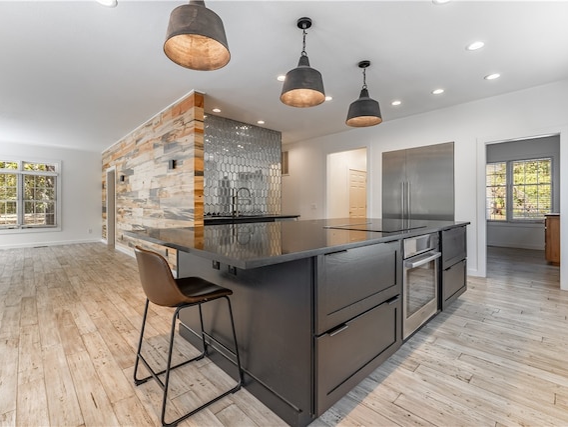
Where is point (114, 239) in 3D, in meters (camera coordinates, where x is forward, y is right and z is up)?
(7.45, -4.66, -0.71)

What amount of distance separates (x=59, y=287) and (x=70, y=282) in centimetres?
24

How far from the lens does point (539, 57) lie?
3.08m

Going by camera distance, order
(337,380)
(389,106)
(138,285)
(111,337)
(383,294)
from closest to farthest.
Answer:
(337,380) < (383,294) < (111,337) < (138,285) < (389,106)

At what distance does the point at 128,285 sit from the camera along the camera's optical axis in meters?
3.77

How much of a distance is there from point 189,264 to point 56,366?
108cm

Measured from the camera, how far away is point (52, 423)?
1366mm

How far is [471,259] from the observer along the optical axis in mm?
4440

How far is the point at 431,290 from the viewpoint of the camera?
247 cm

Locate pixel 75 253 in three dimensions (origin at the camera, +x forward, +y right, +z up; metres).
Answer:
(6.20, -4.79, -0.91)

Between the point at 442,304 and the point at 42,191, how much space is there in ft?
31.0

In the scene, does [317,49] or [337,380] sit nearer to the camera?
[337,380]

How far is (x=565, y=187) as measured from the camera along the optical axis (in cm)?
366

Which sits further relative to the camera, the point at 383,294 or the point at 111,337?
the point at 111,337

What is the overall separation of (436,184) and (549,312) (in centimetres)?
243

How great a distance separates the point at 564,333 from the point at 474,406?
1.64 m

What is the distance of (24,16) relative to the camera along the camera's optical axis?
2.24 metres

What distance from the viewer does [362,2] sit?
7.07 feet

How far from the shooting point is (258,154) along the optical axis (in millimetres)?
5644

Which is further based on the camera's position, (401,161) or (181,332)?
(401,161)

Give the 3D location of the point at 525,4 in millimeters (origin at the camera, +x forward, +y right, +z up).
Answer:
(2249, 1920, 1662)

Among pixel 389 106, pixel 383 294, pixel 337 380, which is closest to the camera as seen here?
pixel 337 380

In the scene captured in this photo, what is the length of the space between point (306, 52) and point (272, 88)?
3.23 feet
